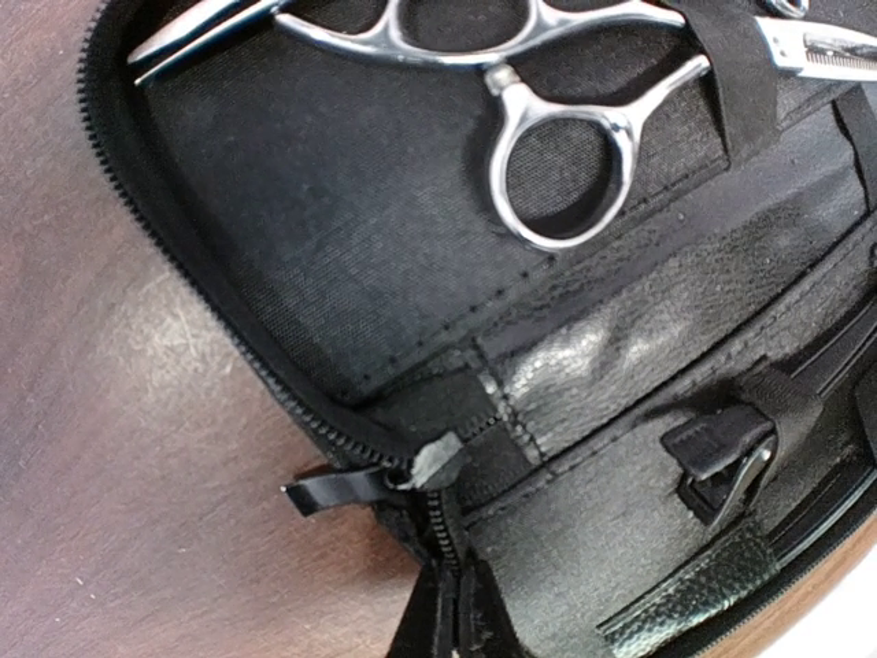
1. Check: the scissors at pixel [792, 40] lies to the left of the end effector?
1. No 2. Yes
1
